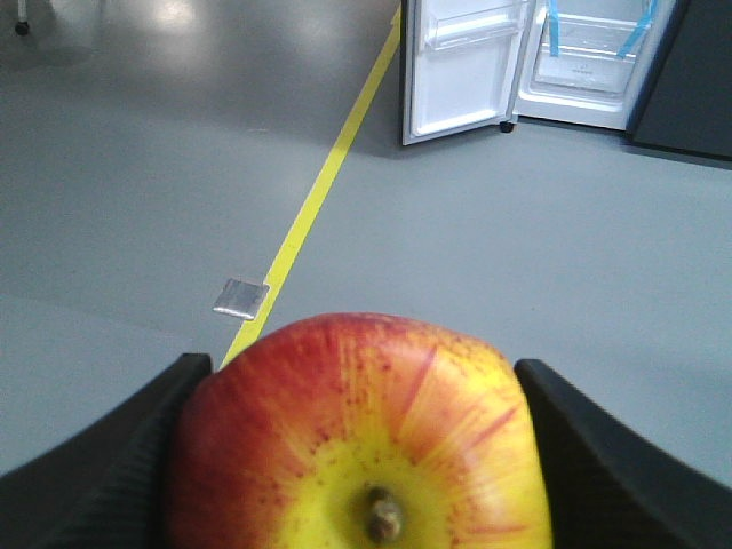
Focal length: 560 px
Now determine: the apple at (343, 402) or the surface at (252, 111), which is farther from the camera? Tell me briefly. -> The surface at (252, 111), I'd say.
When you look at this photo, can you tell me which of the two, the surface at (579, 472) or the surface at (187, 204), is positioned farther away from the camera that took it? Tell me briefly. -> It would be the surface at (187, 204).
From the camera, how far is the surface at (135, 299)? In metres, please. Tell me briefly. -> It's roughly 1.52 m from the lens.
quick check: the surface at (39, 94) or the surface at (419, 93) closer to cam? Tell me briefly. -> Closer: the surface at (419, 93)
